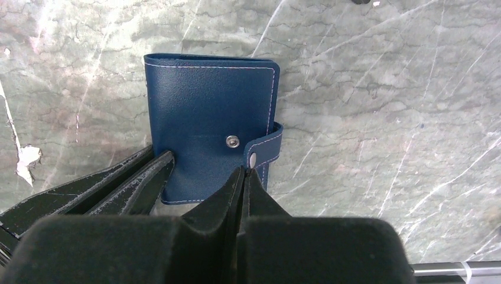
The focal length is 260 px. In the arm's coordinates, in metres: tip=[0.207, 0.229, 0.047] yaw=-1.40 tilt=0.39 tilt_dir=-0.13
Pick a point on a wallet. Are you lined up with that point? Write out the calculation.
Wallet: pixel (212, 92)
Spot straight below the gripper: (242, 149)
Offset right in the picture ≈ -0.016 m
Offset up in the picture ≈ 0.041 m
Picture right, in the arm's axes = (cos(yaw), sin(yaw)) = (cos(-1.40), sin(-1.40)) = (0.170, -0.985)
Picture up, in the arm's axes = (-sin(yaw), cos(yaw)) = (0.985, 0.170)
Move = offset right * picture right + offset up * picture up = -0.016 * (0.170, -0.985) + 0.041 * (0.985, 0.170) = (0.038, 0.023) m
New position = tip + move = (0.207, 0.229) + (0.038, 0.023) = (0.245, 0.252) m
Length of the move = sqrt(0.038^2 + 0.023^2) = 0.044 m
Lined up (within 0.02 m)? 0.044 >= 0.02, so no
